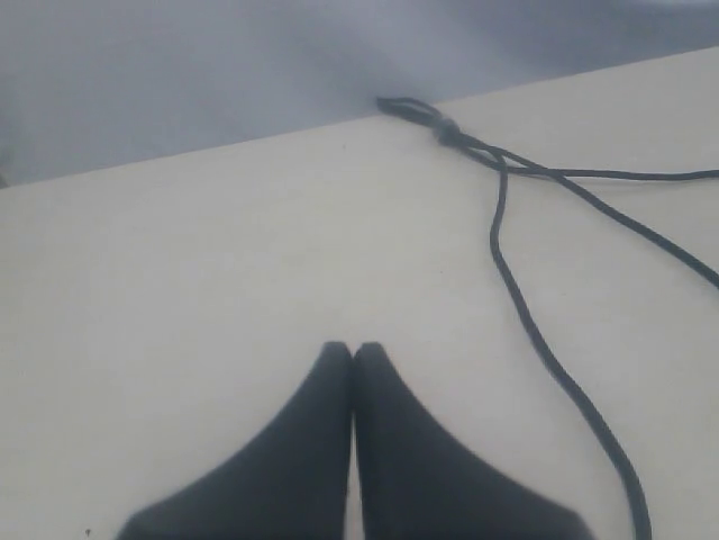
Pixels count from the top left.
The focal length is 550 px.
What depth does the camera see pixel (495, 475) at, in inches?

Somewhere near 2.6 inches.

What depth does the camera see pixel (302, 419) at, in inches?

Somewhere near 3.3 inches.

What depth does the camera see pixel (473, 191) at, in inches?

Somewhere near 20.5 inches.

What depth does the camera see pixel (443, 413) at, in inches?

Somewhere near 12.5 inches.

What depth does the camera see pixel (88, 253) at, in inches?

Somewhere near 19.9 inches.

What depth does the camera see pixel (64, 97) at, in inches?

Somewhere near 24.3 inches.

